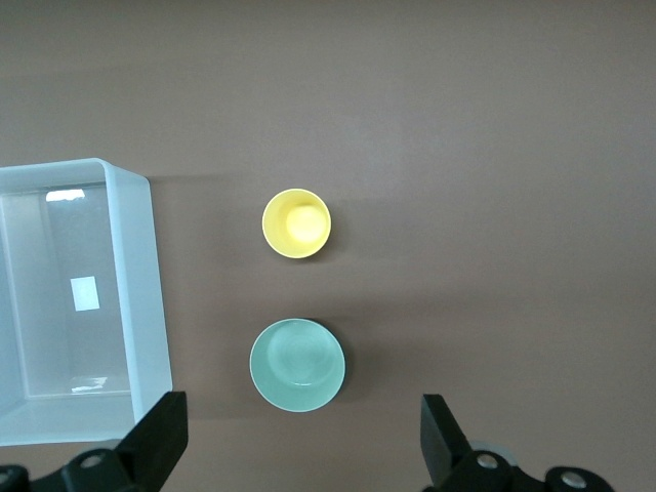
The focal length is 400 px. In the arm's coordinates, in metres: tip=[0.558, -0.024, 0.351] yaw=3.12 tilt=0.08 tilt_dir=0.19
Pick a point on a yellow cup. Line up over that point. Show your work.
Yellow cup: pixel (297, 215)
Where the gripper would land: (346, 268)
Offset right in the picture ≈ -0.061 m
Offset up in the picture ≈ 0.071 m
Picture right, in the arm's axes = (cos(yaw), sin(yaw)) = (cos(3.12), sin(3.12)) = (-1.000, 0.022)
Picture up, in the arm's axes = (-sin(yaw), cos(yaw)) = (-0.022, -1.000)
Move = offset right · picture right + offset up · picture up = -0.061 · (-1.000, 0.022) + 0.071 · (-0.022, -1.000) = (0.059, -0.072) m
Goal = tip + move = (0.558, -0.024) + (0.059, -0.072) = (0.617, -0.096) m
Length of the move = √(0.059² + (-0.072)²) = 0.093 m
Lined up before the move (within 0.02 m)? 0.093 ≥ 0.02, so no
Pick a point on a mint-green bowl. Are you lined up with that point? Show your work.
Mint-green bowl: pixel (297, 356)
Where the gripper would land: (346, 268)
Offset right in the picture ≈ -0.067 m
Offset up in the picture ≈ -0.119 m
Picture right, in the arm's axes = (cos(yaw), sin(yaw)) = (cos(3.12), sin(3.12)) = (-1.000, 0.022)
Picture up, in the arm's axes = (-sin(yaw), cos(yaw)) = (-0.022, -1.000)
Move = offset right · picture right + offset up · picture up = -0.067 · (-1.000, 0.022) + (-0.119) · (-0.022, -1.000) = (0.070, 0.118) m
Goal = tip + move = (0.558, -0.024) + (0.070, 0.118) = (0.628, 0.094) m
Length of the move = √(0.070² + 0.118²) = 0.137 m
Lined up (within 0.02 m)? 0.137 ≥ 0.02, so no
